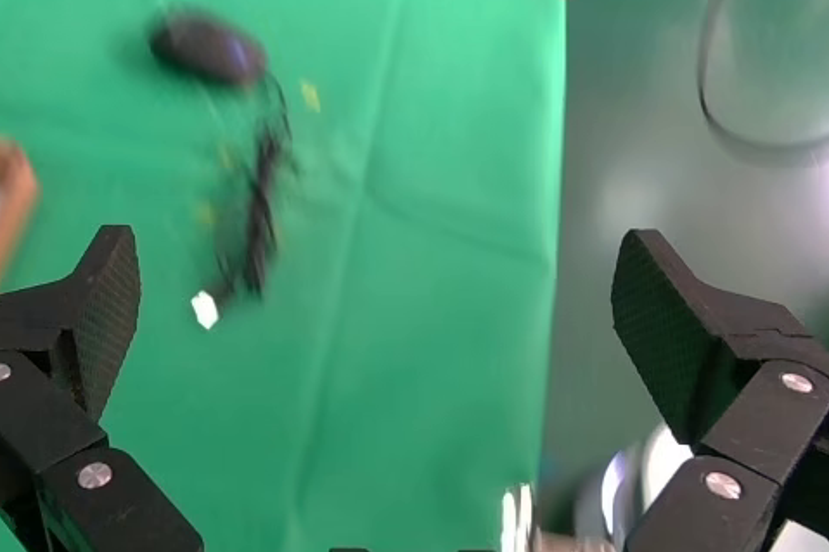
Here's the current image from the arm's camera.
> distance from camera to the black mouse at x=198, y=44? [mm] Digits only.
633
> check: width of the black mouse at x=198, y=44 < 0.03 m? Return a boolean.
False
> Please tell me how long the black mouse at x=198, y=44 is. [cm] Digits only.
9.9
